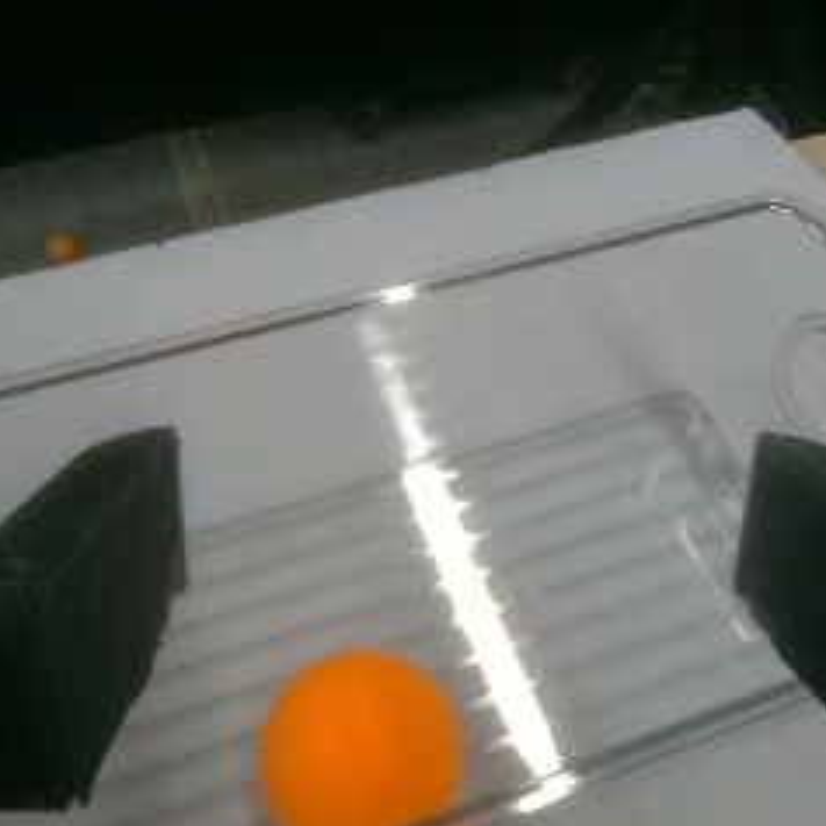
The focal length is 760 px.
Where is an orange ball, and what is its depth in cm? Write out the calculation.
Position in the image: (360, 737)
Opposite edges: (263, 742), (458, 742)
Size in the image = 458 − 263 = 195 px
Actual size ≈ 3.8 cm
Depth = focal length × actual size / size in the image = 760 × 3.8 / 195 = 14.8 cm
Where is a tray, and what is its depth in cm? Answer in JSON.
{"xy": [468, 433], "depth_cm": 22.1}
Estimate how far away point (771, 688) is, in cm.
18.3
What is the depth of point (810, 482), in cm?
8.1
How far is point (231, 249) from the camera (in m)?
0.266
